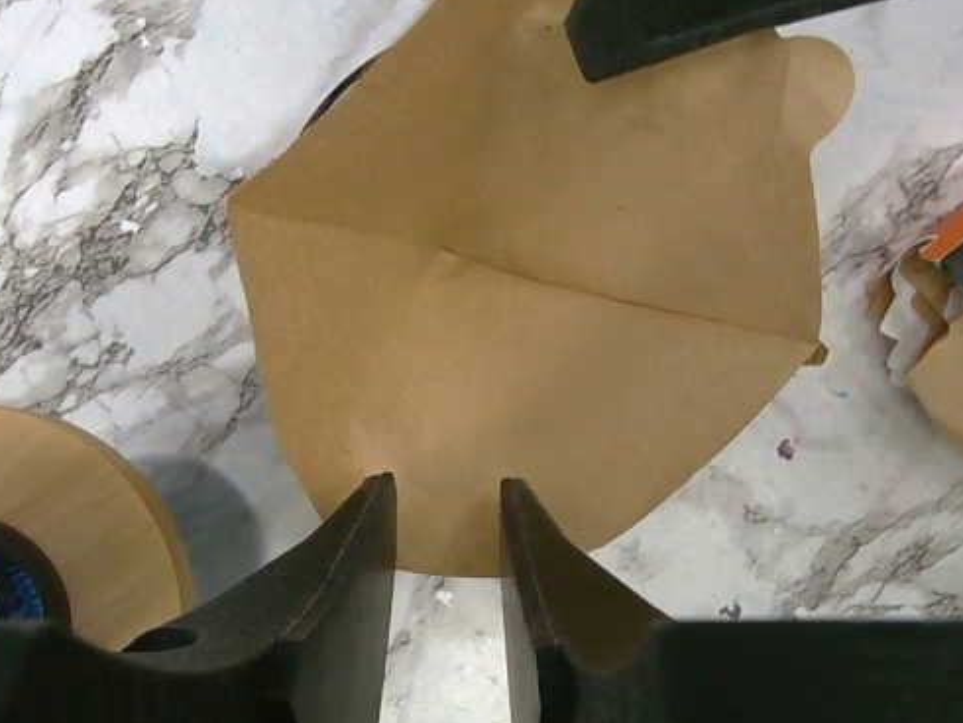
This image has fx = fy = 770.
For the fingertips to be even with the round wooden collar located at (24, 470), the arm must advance 3.7 centimeters.
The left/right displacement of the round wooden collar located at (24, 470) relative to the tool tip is 11.8 centimeters left.
